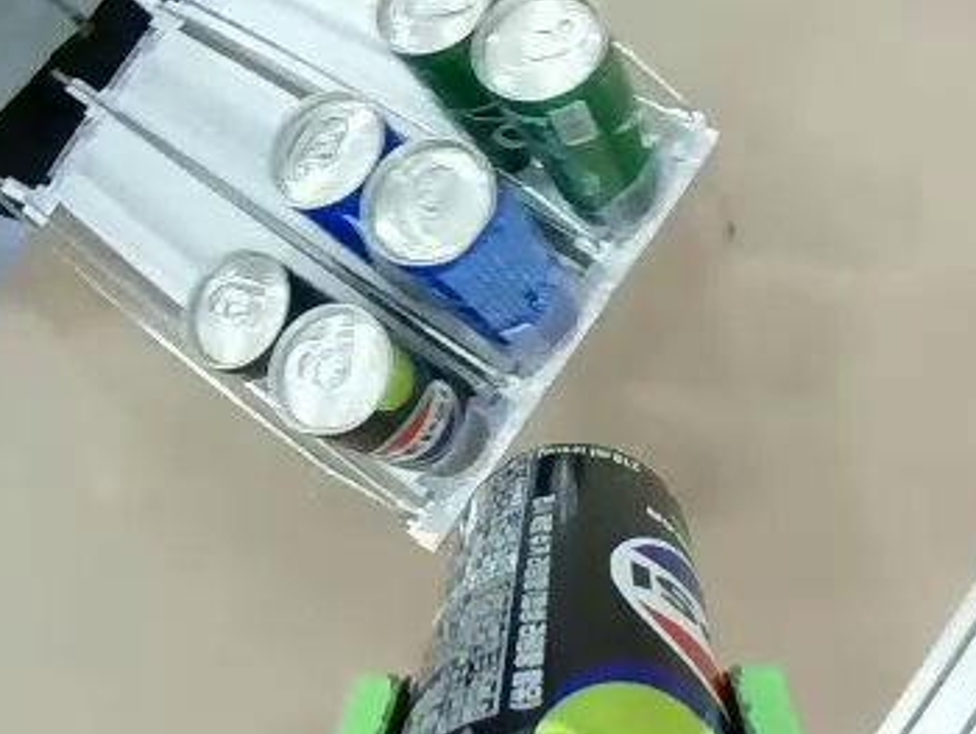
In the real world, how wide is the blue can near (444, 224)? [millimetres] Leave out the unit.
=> 48
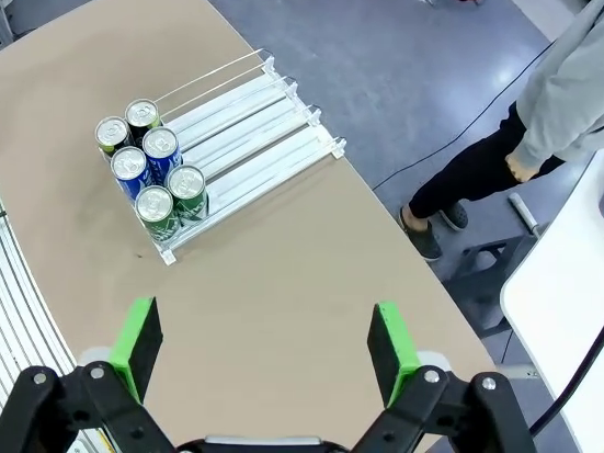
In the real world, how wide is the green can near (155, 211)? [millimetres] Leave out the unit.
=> 48
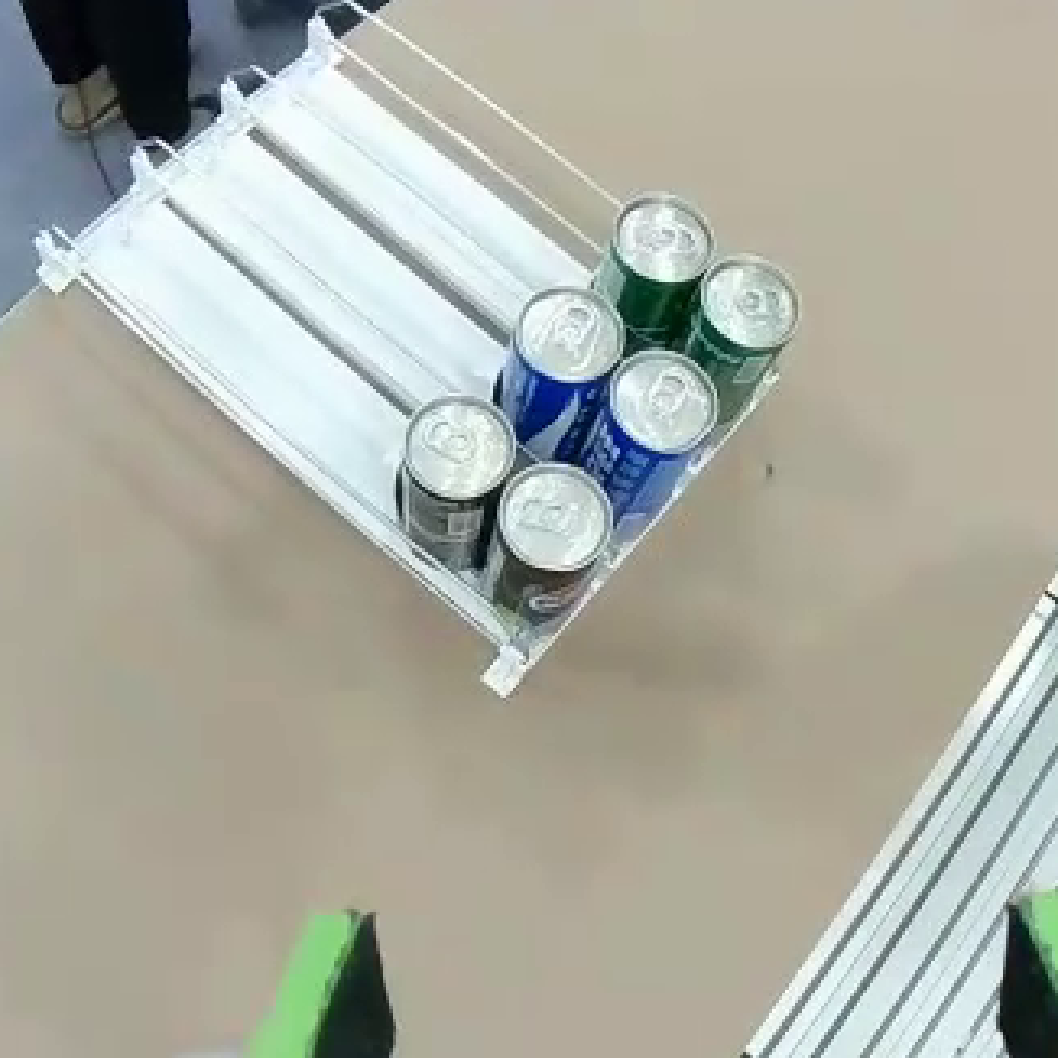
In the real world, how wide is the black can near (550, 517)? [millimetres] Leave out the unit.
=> 48
